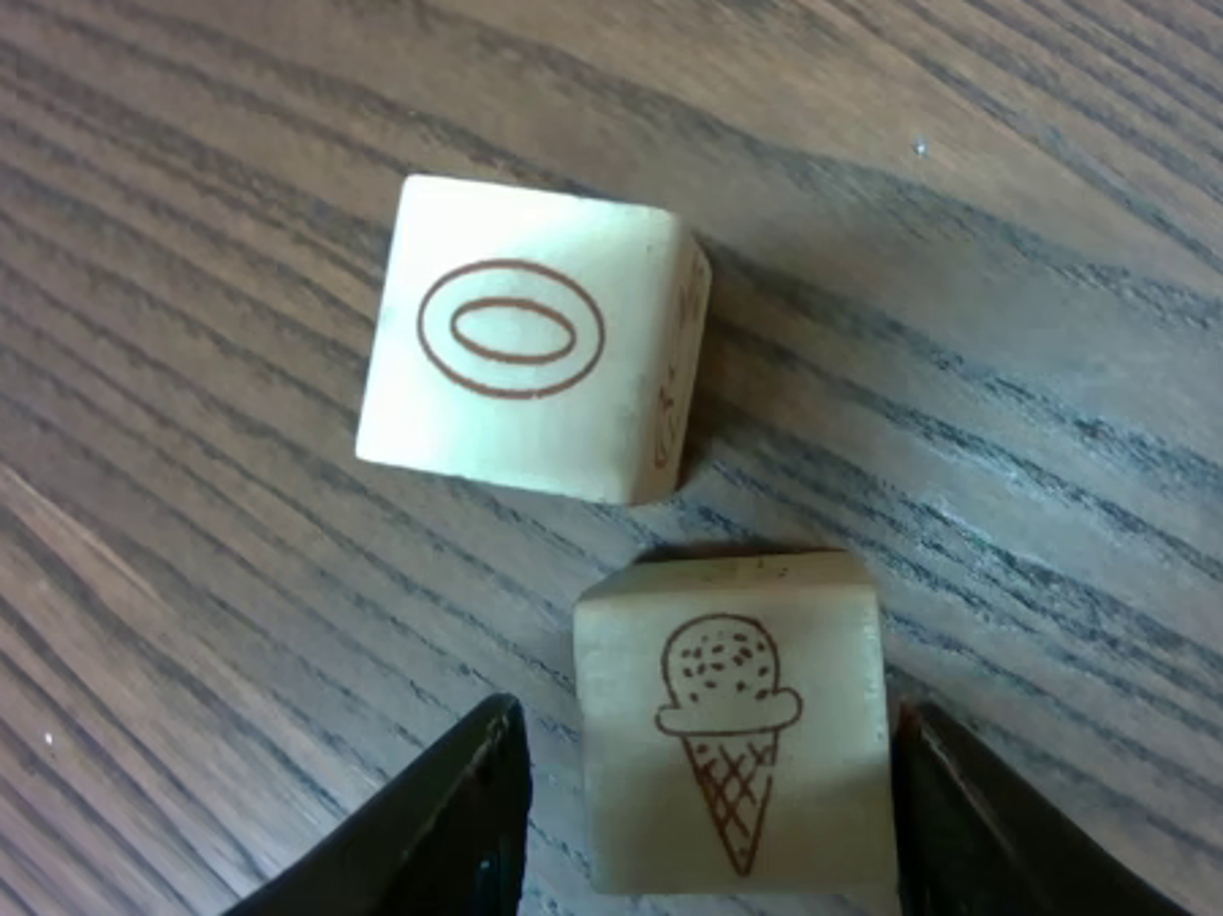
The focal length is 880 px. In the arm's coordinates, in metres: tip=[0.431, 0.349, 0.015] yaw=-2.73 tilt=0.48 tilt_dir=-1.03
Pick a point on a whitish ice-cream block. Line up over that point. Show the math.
Whitish ice-cream block: at (727, 645)
Where the gripper would land: (702, 746)
Offset right in the image ≈ 0.003 m
Offset up in the image ≈ 0.013 m
Image right, in the arm's axes = (cos(yaw), sin(yaw)) = (cos(-2.73), sin(-2.73)) = (-0.916, -0.400)
Image up, in the arm's axes = (-sin(yaw), cos(yaw)) = (0.400, -0.916)
Move = offset right × image right + offset up × image up = 0.003 × (-0.916, -0.400) + 0.013 × (0.400, -0.916) = (0.002, -0.013) m
Goal = tip + move = (0.431, 0.349) + (0.002, -0.013) = (0.433, 0.336) m
Length of the move = √(0.002² + (-0.013)²) = 0.013 m
Lined up already (within 0.02 m)? 0.013 < 0.02, so yes
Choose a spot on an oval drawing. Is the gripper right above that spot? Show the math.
Oval drawing: at (509, 371)
Where the gripper would land: (702, 746)
Offset right in the image ≈ -0.019 m
Offset up in the image ≈ 0.040 m
Image right, in the arm's axes = (cos(yaw), sin(yaw)) = (cos(-2.73), sin(-2.73)) = (-0.916, -0.400)
Image up, in the arm's axes = (-sin(yaw), cos(yaw)) = (0.400, -0.916)
Move = offset right × image right + offset up × image up = -0.019 × (-0.916, -0.400) + 0.040 × (0.400, -0.916) = (0.033, -0.029) m
Goal = tip + move = (0.431, 0.349) + (0.033, -0.029) = (0.464, 0.320) m
Length of the move = √(0.033² + (-0.029)²) = 0.044 m
Lined up (within 0.02 m)? 0.044 ≥ 0.02, so no
